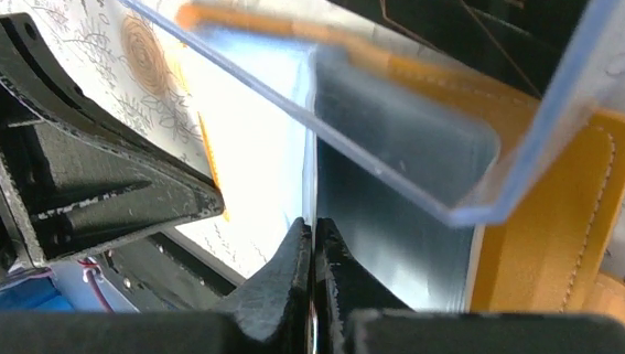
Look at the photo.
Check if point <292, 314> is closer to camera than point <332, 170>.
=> Yes
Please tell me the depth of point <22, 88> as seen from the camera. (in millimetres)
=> Depth: 179 millimetres.
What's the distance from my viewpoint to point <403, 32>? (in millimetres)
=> I'd estimate 120 millimetres.
